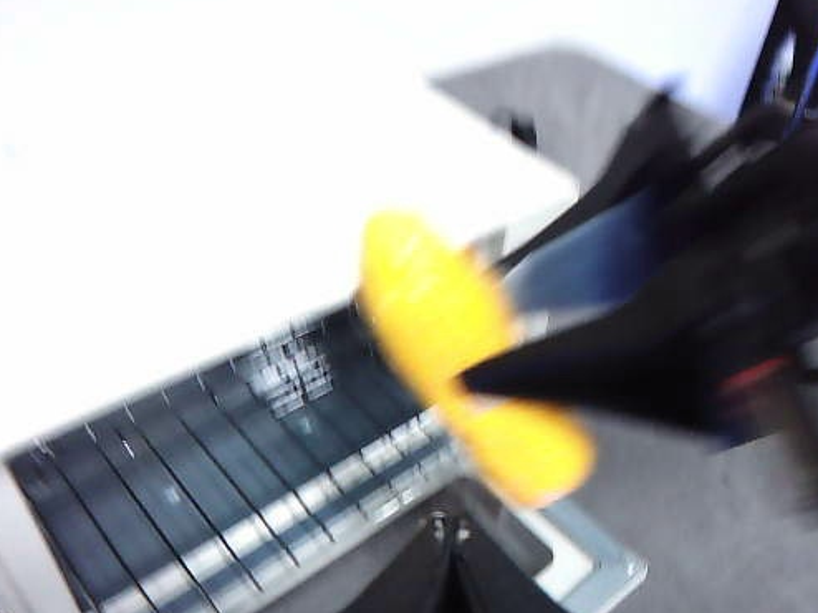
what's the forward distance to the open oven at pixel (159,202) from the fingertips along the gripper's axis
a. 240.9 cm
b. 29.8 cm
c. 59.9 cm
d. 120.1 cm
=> b
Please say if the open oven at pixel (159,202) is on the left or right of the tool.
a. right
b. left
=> b
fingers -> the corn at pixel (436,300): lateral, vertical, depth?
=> 0.6 cm to the left / 1.4 cm up / 12.1 cm forward
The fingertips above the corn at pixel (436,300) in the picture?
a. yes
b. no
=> b
